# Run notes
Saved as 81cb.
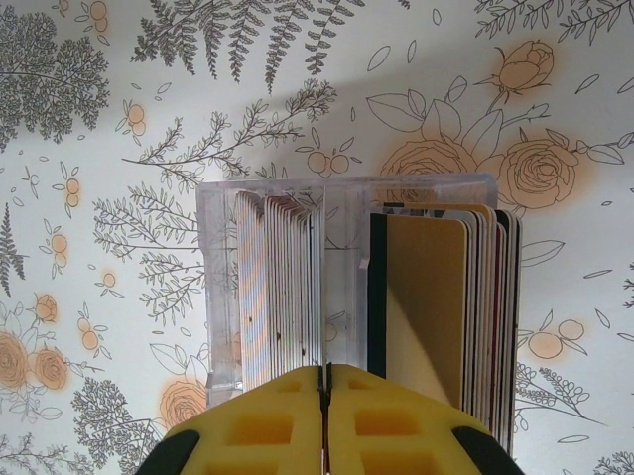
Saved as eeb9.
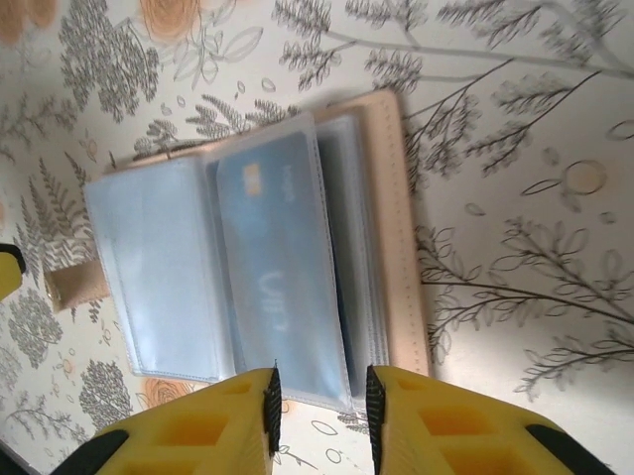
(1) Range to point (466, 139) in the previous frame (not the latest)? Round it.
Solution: 15cm
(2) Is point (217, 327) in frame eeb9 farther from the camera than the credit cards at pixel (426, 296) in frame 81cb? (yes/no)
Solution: yes
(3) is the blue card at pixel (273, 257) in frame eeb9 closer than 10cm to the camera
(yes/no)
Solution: no
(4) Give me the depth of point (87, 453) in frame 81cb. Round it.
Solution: 24cm
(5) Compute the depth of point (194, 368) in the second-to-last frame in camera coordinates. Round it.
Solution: 21cm
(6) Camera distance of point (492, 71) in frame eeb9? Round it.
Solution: 11cm
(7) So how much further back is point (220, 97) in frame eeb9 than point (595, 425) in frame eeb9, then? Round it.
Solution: 5cm
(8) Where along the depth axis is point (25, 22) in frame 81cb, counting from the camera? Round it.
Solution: 22cm
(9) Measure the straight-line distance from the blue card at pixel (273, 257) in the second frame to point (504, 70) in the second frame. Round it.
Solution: 9cm
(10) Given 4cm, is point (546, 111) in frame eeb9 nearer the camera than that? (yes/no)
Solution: no
